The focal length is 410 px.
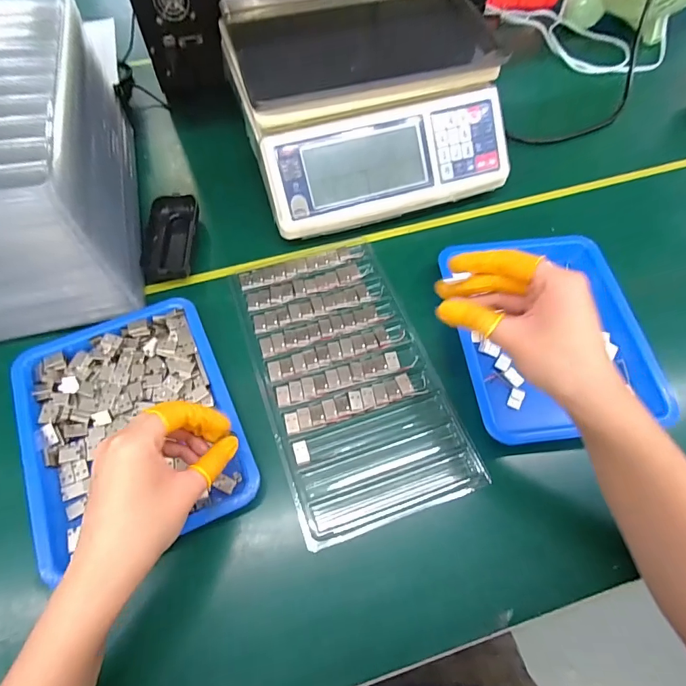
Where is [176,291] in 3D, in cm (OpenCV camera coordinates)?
(-18.1, -5.5, 43.6)

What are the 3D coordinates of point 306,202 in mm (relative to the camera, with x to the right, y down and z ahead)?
(-41, -150, 447)

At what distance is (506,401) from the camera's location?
38.3 centimetres

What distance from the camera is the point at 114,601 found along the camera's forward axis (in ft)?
0.706

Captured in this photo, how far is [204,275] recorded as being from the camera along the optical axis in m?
0.443

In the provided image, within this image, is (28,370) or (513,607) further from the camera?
(28,370)

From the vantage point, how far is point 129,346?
0.387 metres

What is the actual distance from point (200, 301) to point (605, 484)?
15.53 inches

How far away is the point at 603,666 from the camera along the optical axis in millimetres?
902

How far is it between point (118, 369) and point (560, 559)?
1.410 ft

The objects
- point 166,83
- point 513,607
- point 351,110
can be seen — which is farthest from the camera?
point 166,83

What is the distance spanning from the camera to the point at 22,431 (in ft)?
1.095

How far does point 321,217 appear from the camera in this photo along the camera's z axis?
451mm

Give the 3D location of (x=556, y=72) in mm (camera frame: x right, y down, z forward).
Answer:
(330, -417, 672)

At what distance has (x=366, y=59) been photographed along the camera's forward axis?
62.9 cm

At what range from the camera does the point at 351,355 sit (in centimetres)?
40.0

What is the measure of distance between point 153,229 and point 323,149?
0.682ft

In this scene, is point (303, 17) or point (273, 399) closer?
point (273, 399)

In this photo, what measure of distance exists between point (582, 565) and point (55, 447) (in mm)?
459

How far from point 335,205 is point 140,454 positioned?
32.8cm

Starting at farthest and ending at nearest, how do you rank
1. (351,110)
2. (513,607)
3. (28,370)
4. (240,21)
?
1. (240,21)
2. (351,110)
3. (28,370)
4. (513,607)

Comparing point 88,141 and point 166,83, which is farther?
point 166,83

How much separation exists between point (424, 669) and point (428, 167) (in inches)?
21.84
